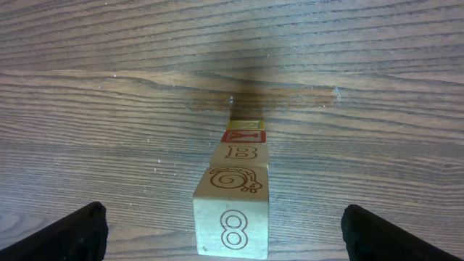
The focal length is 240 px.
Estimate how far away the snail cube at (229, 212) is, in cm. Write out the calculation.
Actual span ≈ 2.9 cm
Opposite edges: (193, 212), (268, 212)
Span in the image = 268 − 193 = 75 px
Distance = focal length × actual span / span in the image = 240 × 2.9 / 75 = 9.3 cm
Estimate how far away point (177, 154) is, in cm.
22.4
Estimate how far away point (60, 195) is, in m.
0.256
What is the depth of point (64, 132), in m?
0.234
